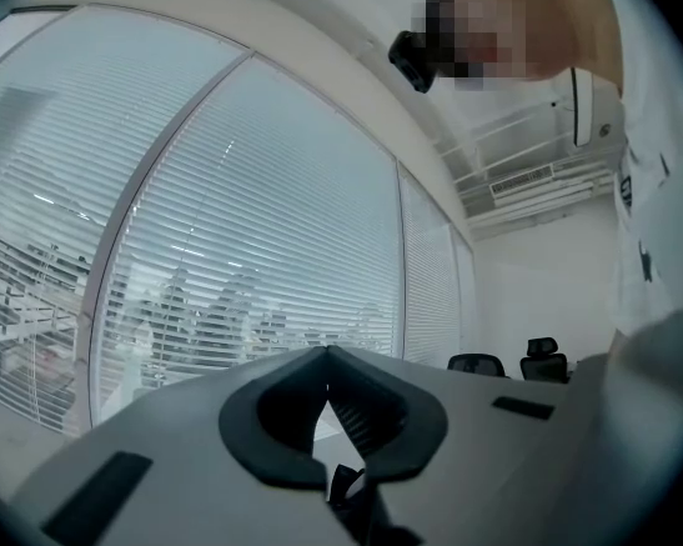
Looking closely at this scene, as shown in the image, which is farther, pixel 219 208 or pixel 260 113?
pixel 260 113

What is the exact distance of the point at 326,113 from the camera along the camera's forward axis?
78.6 cm

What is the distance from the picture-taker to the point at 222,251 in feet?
1.418

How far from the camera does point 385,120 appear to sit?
1241 mm

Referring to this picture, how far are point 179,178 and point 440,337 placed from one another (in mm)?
1634

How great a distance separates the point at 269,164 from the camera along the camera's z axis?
54.7 cm

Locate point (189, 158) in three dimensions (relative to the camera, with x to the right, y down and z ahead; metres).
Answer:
(-0.419, -0.316, 0.373)

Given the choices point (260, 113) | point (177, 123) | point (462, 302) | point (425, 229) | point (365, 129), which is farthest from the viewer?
point (462, 302)

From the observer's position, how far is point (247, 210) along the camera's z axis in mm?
488

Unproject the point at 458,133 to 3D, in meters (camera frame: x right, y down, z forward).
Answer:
(1.534, -1.755, 1.849)

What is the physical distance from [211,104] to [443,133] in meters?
2.632

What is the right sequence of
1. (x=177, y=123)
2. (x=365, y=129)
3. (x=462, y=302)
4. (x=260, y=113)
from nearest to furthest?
(x=177, y=123)
(x=260, y=113)
(x=365, y=129)
(x=462, y=302)

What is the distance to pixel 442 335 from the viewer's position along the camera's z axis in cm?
130.8

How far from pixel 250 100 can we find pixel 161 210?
54.7 cm

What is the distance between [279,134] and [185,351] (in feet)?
2.505

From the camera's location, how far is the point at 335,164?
30.22 inches

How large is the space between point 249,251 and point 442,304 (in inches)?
55.19

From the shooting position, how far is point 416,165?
4.875ft

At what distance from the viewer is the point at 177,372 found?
315mm

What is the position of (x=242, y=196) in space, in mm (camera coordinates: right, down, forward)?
(-287, -222, 481)

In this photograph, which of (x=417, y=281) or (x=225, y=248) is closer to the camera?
(x=225, y=248)

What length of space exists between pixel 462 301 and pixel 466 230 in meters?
1.330

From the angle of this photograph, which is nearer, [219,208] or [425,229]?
[219,208]
